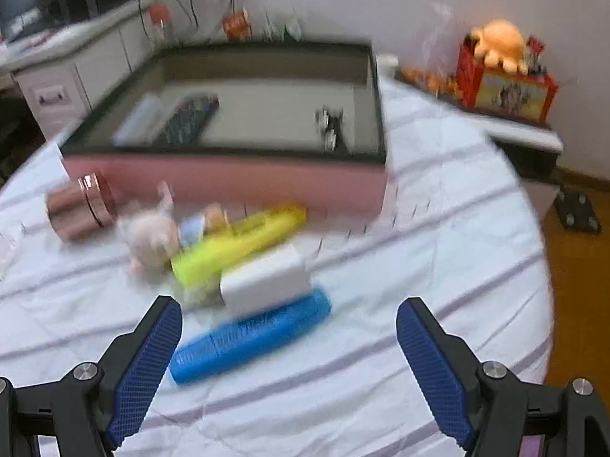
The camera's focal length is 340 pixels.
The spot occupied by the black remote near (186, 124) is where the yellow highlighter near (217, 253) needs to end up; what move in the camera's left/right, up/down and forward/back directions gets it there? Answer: 57 millimetres left / 113 millimetres up / 114 millimetres forward
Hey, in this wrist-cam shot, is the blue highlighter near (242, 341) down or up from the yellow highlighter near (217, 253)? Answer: Down
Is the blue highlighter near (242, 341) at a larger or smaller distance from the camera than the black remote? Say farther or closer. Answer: Closer
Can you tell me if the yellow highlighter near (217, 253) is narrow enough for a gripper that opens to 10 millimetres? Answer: No
